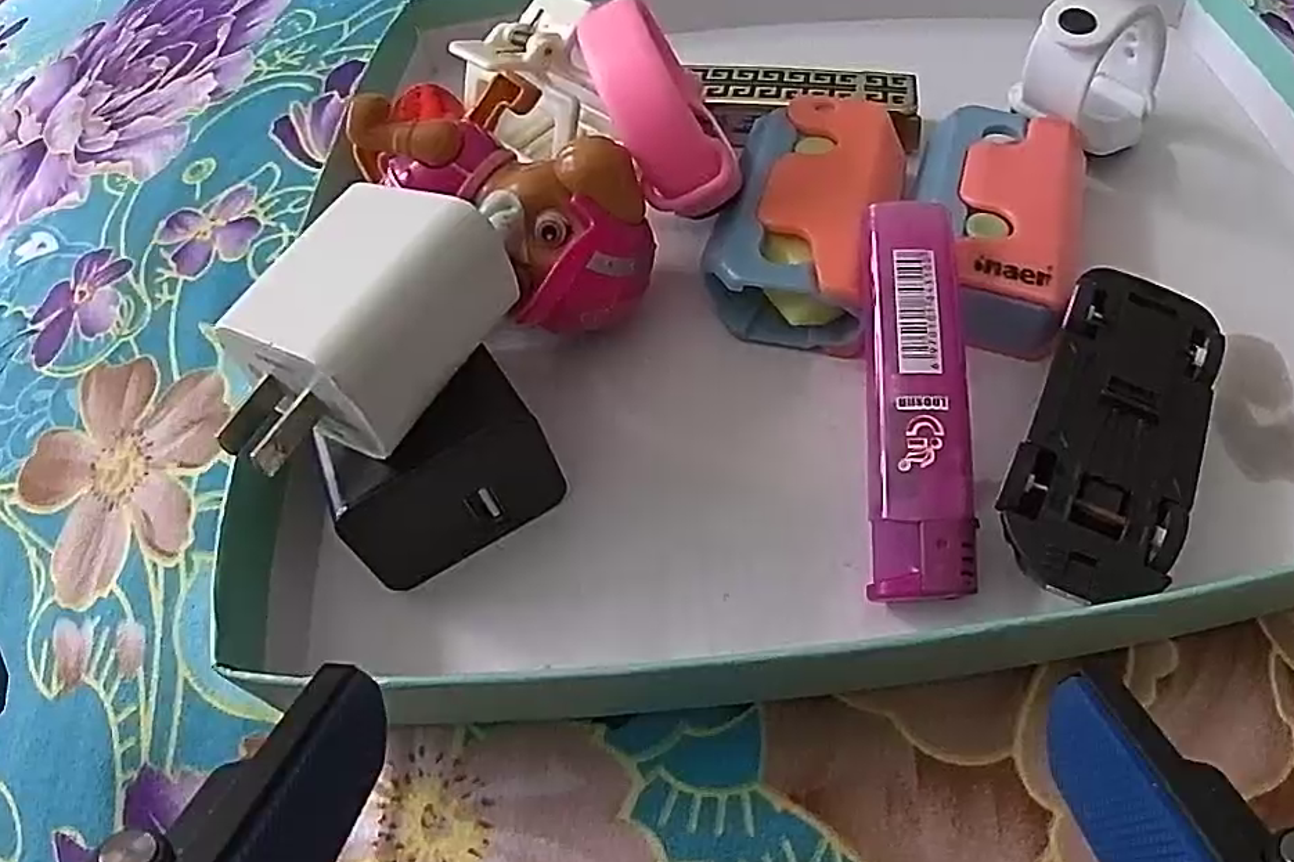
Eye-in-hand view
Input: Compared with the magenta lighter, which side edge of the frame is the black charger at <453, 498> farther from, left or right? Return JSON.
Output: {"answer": "right"}
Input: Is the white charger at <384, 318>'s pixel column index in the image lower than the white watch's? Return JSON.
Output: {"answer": "yes"}
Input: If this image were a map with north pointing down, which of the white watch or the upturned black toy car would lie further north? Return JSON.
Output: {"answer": "the upturned black toy car"}
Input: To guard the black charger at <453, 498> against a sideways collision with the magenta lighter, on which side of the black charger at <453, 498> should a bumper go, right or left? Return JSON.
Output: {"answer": "right"}
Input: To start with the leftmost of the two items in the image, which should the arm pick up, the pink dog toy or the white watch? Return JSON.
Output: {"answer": "the pink dog toy"}
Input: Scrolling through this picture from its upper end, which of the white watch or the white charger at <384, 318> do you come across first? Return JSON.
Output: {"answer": "the white watch"}
